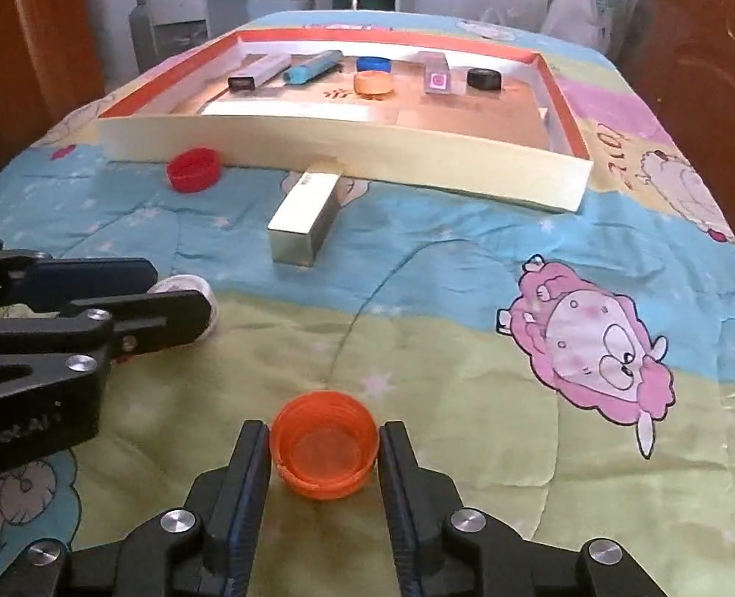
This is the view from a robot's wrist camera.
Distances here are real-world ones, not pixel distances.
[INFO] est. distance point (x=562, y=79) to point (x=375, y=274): 38.1 cm
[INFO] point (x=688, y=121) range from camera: 66.6 cm
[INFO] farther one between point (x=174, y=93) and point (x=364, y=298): point (x=174, y=93)
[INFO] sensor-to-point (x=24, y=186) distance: 24.5 cm
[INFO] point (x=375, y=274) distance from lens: 18.7 cm
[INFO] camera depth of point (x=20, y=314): 16.1 cm
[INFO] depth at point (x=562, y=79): 41.4 cm
